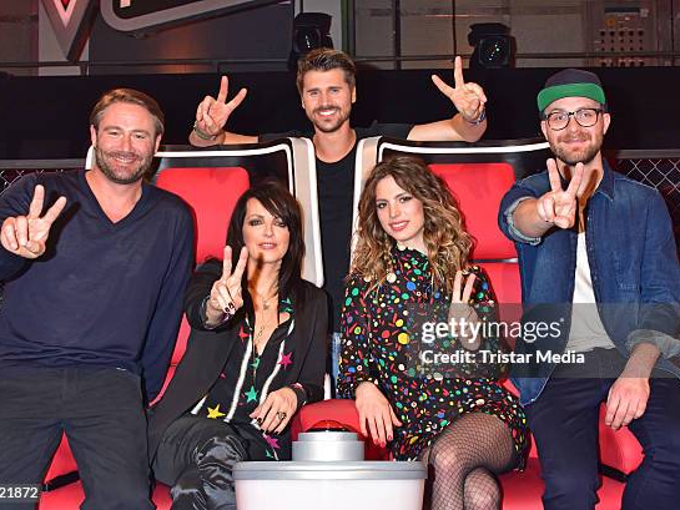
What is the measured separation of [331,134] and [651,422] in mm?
1291

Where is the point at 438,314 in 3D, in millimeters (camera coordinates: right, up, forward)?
(233, -142, 2405)

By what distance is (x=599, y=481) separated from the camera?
2118 mm

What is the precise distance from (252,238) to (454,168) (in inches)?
23.1

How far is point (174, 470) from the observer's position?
85.8 inches

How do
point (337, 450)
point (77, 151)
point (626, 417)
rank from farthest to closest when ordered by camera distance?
1. point (77, 151)
2. point (626, 417)
3. point (337, 450)

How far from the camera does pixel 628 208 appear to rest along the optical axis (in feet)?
8.11

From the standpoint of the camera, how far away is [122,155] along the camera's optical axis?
2421 mm

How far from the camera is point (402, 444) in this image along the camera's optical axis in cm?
229

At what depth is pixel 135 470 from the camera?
2.16 m

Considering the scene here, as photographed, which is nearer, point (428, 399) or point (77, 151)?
point (428, 399)

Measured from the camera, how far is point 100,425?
2.21m

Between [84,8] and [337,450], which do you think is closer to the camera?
[337,450]

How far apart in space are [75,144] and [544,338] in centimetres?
473

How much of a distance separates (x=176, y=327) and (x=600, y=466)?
1038 millimetres

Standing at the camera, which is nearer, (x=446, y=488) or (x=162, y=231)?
(x=446, y=488)

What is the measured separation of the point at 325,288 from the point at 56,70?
6525 mm

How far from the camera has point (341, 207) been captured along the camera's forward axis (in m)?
2.89

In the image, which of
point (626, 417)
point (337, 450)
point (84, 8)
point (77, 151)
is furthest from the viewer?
point (84, 8)

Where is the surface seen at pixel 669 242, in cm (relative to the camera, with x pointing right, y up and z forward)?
(79, 3, 244)

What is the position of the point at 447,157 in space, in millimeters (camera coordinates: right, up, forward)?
(286, 259, 2711)

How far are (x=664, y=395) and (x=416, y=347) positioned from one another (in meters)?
0.56

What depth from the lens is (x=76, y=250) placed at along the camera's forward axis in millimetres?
2364
